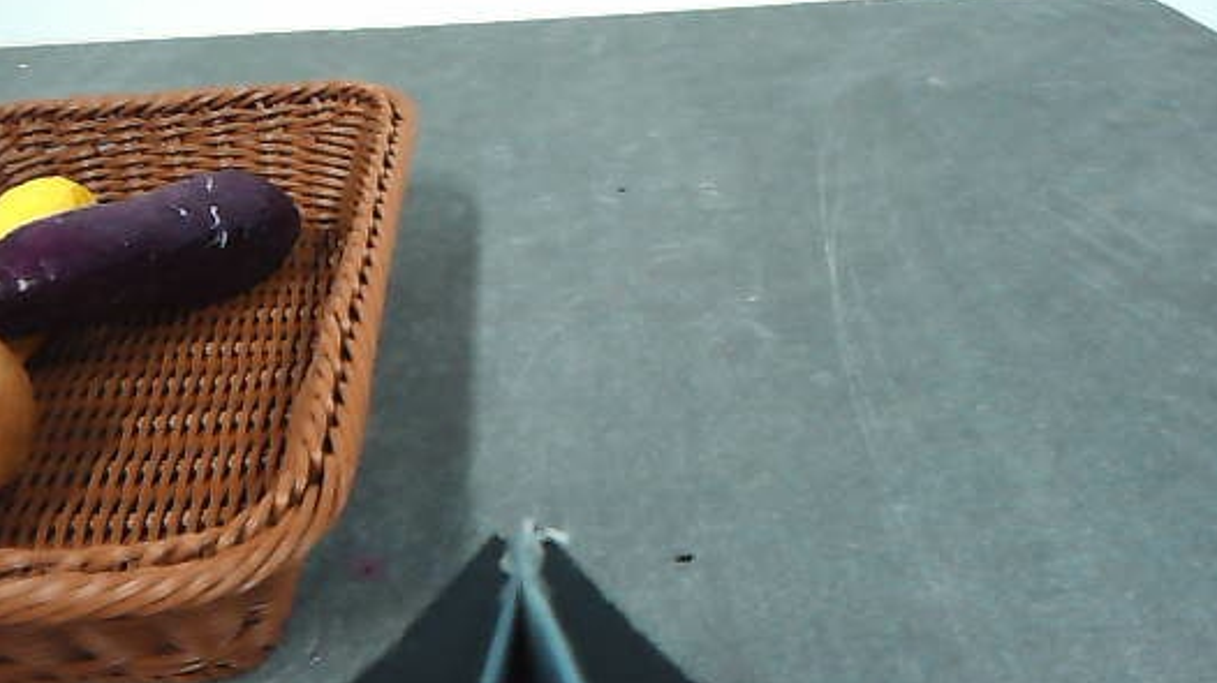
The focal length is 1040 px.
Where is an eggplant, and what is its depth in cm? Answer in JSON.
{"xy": [186, 244], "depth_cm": 36.1}
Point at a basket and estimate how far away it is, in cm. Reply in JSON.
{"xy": [135, 561], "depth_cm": 21.5}
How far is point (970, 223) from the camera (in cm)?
45.1
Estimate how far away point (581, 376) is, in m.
0.372
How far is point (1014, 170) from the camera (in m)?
0.494
